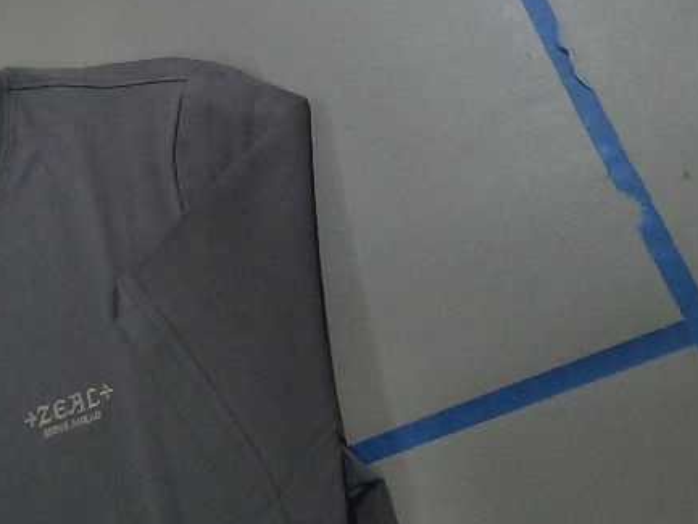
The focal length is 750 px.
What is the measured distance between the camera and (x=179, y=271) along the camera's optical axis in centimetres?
36.9

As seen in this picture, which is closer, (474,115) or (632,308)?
(632,308)

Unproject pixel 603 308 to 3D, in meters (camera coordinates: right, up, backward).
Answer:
(0.103, -0.019, -0.308)

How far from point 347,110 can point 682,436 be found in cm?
20.1

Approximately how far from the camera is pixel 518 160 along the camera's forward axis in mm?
329

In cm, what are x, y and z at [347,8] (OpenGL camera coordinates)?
(-0.1, 12.8, -37.0)

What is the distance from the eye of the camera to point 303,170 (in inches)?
14.07

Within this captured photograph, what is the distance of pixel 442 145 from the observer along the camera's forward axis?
1.120 ft

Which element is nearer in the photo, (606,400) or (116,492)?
(606,400)

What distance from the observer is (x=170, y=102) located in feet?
1.28

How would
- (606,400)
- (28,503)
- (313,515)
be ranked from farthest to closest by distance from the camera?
(28,503) > (313,515) > (606,400)

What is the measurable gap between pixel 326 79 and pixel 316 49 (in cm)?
1.8

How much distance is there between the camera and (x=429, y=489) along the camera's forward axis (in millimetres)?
318

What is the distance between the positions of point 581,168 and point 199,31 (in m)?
0.21

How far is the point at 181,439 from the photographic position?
1.168 ft

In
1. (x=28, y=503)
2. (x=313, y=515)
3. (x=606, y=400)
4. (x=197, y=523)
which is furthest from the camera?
(x=28, y=503)

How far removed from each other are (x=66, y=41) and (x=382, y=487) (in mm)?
306

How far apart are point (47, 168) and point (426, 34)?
22.2 cm

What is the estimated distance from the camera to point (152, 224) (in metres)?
0.38

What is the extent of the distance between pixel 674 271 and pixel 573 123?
0.245 feet

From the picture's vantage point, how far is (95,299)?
0.39 m

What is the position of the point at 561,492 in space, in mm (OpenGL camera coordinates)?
(83, -90, -302)

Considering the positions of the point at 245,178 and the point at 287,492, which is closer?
the point at 287,492
